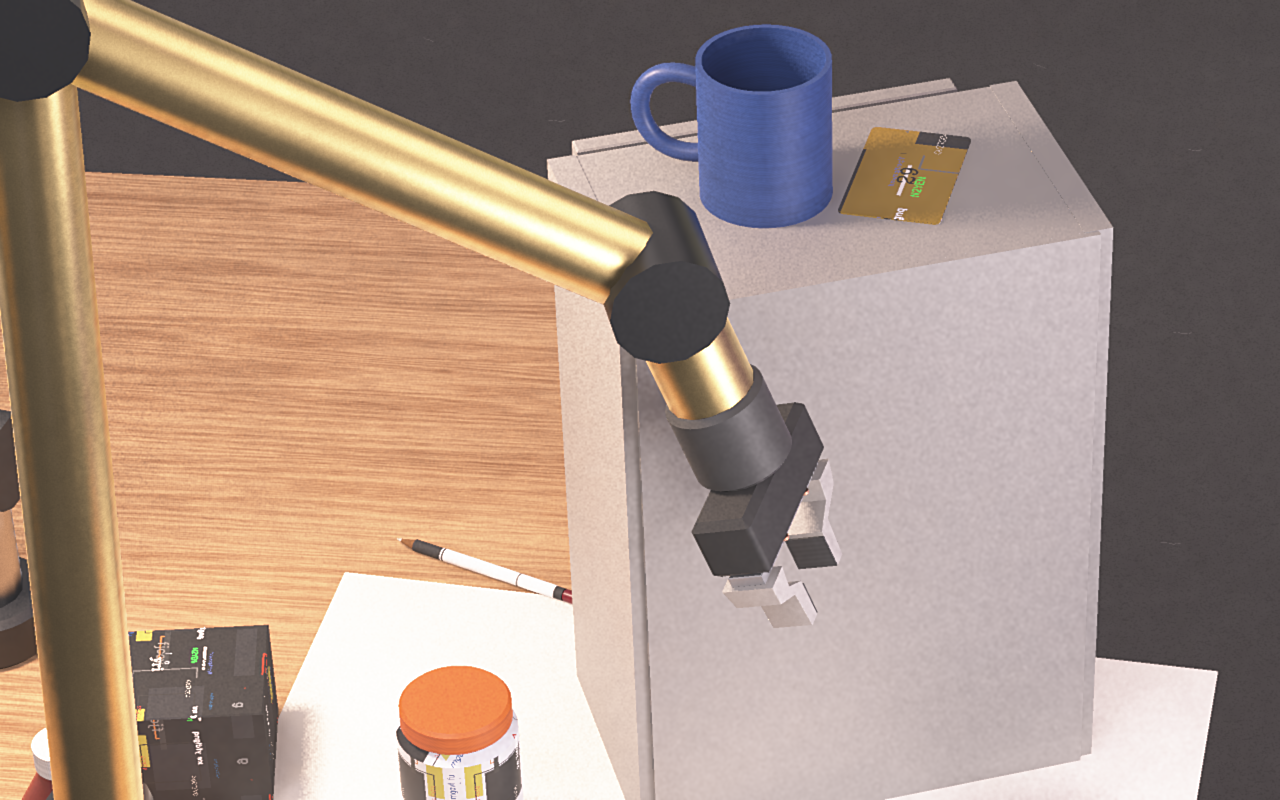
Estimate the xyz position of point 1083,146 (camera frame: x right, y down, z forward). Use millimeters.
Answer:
(459, -263, 4112)

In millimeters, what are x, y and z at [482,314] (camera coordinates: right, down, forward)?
(-104, -56, 2616)

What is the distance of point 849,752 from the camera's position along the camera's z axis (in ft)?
7.168

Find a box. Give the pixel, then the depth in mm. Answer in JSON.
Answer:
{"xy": [206, 712], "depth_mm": 2192}

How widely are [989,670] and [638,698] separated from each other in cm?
19.9

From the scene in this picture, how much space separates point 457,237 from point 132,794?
0.343m

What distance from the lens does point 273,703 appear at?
7.415 ft

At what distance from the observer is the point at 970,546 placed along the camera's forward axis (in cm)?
212.3

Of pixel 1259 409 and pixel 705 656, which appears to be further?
pixel 1259 409

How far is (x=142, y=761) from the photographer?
2.207m

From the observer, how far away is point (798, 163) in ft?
6.641

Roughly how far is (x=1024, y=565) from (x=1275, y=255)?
73.19 inches

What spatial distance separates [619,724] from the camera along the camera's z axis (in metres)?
2.193

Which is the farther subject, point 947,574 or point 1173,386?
point 1173,386

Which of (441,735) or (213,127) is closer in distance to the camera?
(213,127)

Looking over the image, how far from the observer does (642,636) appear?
2.105 metres

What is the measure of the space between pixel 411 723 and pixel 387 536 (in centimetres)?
31.5

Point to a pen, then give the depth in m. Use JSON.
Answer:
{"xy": [489, 569], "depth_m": 2.382}

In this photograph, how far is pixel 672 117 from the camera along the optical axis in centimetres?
418.7
